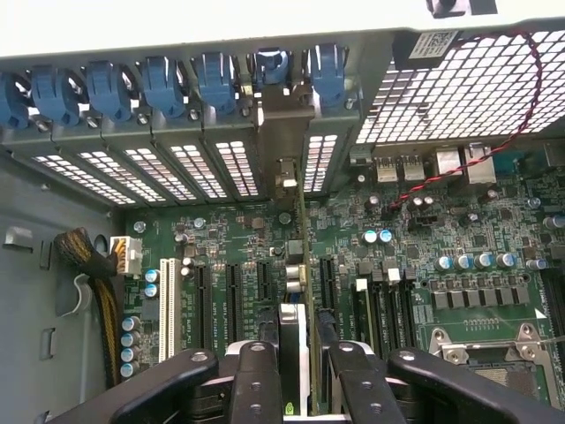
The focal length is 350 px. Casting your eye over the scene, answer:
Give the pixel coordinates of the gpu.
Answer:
(303, 265)

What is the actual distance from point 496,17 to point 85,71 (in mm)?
135

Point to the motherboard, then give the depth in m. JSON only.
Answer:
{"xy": [442, 238], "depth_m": 0.231}

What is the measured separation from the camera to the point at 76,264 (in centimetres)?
17.2

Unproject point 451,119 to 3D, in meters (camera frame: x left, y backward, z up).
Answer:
(-0.092, -0.186, 0.052)

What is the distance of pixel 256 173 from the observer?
19.1 centimetres

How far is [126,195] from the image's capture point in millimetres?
212

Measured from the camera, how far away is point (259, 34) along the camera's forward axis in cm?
9.6

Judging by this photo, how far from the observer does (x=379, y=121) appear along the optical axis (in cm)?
18.4

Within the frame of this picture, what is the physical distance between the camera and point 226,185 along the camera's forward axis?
206 mm

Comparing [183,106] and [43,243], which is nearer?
[183,106]

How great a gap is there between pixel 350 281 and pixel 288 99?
0.135 m

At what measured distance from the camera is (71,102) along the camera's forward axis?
130 millimetres

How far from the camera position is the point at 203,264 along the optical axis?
9.12 inches

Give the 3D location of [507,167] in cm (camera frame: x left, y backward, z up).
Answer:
(-15.5, -23.6, 3.4)

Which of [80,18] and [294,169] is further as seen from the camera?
[294,169]

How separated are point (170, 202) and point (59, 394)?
0.397 feet

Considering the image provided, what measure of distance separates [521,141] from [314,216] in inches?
5.52

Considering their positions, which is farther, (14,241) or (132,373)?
(132,373)
